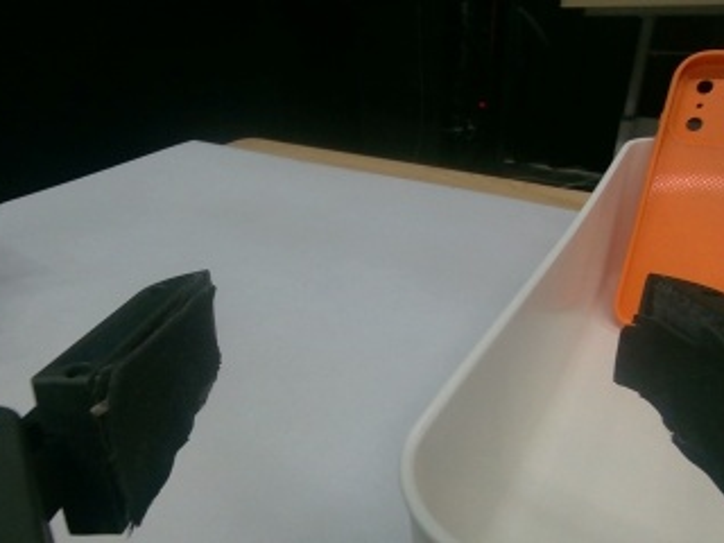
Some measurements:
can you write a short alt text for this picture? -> a robot gripper reaches over a table beside a bin with a phone case in it.
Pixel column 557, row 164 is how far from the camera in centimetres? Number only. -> 211.9
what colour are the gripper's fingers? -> black
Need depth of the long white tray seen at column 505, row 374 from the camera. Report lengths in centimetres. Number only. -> 15.6
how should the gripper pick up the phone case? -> pinch it gently by its edges
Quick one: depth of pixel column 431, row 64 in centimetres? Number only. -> 151.3
